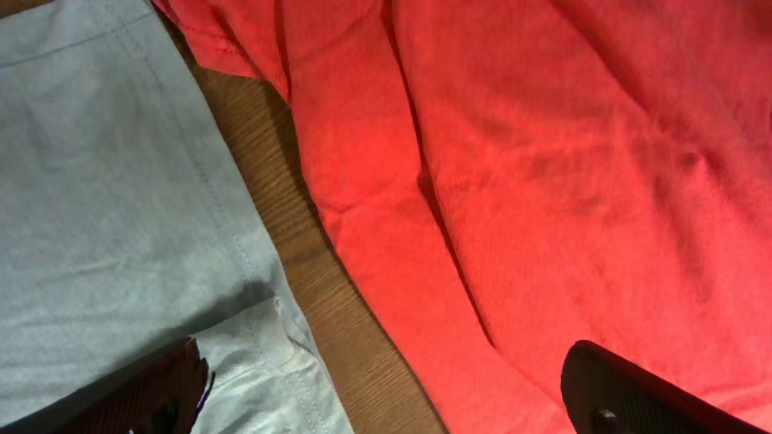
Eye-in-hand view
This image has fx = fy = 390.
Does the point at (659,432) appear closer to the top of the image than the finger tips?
no

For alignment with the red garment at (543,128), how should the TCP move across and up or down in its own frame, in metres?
right 0.082 metres; up 0.029 metres

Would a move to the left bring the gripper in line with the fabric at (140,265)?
yes

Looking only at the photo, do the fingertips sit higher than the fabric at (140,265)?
no

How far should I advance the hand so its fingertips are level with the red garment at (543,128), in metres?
roughly 0.130 metres

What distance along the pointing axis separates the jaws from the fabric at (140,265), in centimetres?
roughly 8.7 centimetres

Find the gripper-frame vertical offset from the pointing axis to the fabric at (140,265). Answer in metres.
down 0.028 metres

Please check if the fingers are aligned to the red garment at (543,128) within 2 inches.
no

